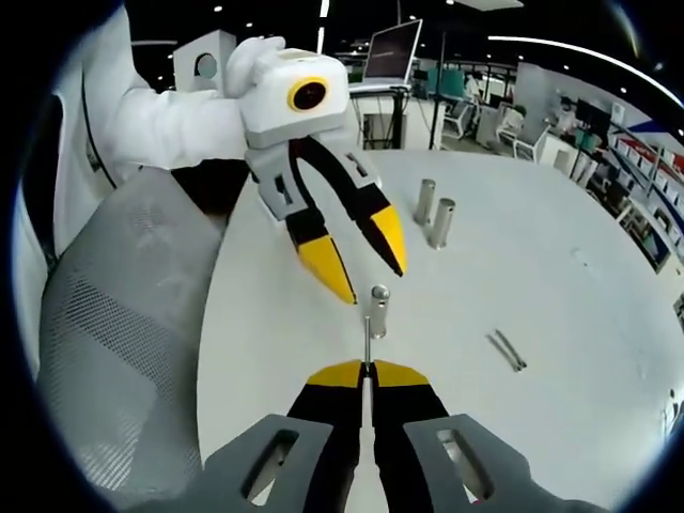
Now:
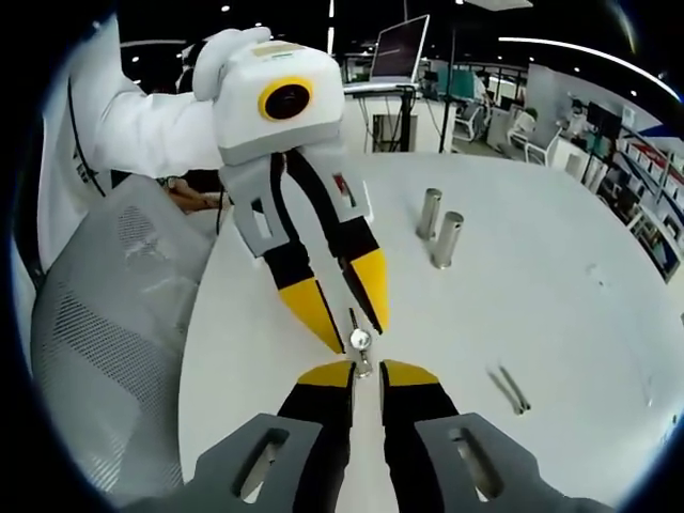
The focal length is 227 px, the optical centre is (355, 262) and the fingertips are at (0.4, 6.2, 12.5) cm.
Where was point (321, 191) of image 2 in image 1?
[336, 167]
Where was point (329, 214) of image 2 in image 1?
[346, 183]
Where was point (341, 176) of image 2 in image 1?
[352, 156]
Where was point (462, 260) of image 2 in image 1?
[456, 242]
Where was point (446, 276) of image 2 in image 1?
[442, 255]
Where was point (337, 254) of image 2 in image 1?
[353, 216]
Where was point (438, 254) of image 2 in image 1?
[434, 237]
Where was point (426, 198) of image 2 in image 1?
[422, 187]
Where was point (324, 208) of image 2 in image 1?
[339, 180]
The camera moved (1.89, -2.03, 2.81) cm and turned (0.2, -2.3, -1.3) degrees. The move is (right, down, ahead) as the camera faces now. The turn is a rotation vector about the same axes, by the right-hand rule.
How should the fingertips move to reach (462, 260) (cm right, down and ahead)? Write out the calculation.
Same point in image 1: (456, 242)
Lens distortion: too large to triangulate
Estimated depth ≈ 25.1 cm
Right of the camera ≈ 12.8 cm
Down from the camera ≈ -0.2 cm
From the fingertips = (right, down, depth) − fingertips = (12.8, -0.2, 25.1) − (0.4, 6.2, 12.5) = (12.4, -6.4, 12.6) cm
Between the fingers? no
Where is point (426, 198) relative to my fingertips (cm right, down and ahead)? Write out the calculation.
Same point in image 1: (422, 187)
Lens distortion: small
Corrected for the turn = (422, 187) rotated by (-0.2, 2.3, 1.3) degrees = (434, 189)
Shift in y = 189 − 198 = -9 px, too small to triangulate
Estimated depth ≈ 24.4 cm
Right of the camera ≈ 8.2 cm
Down from the camera ≈ -7.3 cm
From the fingertips = (right, down, depth) − fingertips = (8.2, -7.3, 24.4) − (0.4, 6.2, 12.5) = (7.8, -13.5, 11.9) cm
Between the fingers? no
